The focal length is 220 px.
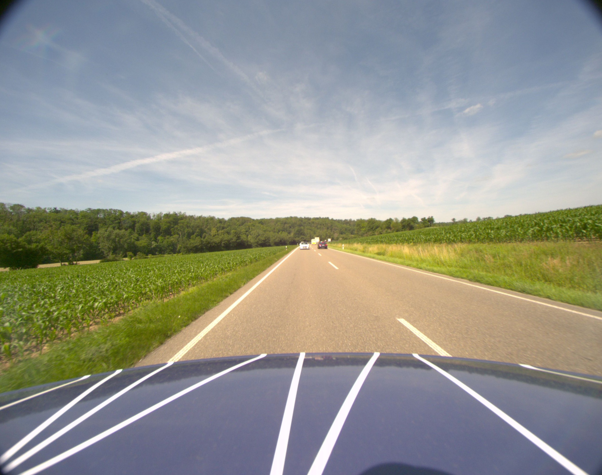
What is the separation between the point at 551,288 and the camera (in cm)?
686

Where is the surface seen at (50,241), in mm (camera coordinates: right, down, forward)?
(-72579, 1116, 64530)

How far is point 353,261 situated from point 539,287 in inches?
428

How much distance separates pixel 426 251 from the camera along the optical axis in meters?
16.4

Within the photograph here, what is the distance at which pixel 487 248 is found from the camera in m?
11.9

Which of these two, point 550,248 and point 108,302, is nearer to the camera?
point 108,302

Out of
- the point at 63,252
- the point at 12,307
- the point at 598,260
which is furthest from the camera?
the point at 63,252

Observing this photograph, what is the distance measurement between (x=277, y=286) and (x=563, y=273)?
950 centimetres

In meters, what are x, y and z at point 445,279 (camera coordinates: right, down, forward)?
(5.96, 1.71, 8.91)

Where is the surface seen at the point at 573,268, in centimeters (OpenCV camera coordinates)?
(904, 104, 715)

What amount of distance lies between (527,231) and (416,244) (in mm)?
8456

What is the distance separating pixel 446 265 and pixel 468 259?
1.23 m

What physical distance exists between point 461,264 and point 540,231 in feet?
15.5

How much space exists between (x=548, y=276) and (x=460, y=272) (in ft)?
7.94

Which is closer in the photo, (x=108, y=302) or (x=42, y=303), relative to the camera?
(x=108, y=302)

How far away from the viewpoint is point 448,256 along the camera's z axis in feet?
42.3

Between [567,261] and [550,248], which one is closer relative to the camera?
[567,261]

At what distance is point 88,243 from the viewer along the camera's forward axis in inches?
2840

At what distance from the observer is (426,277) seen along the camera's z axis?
925cm

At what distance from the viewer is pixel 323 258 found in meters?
20.8

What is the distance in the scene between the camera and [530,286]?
6.35m

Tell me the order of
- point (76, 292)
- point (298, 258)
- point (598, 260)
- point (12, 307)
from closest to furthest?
point (598, 260) < point (12, 307) < point (76, 292) < point (298, 258)

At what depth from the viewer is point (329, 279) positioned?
923cm
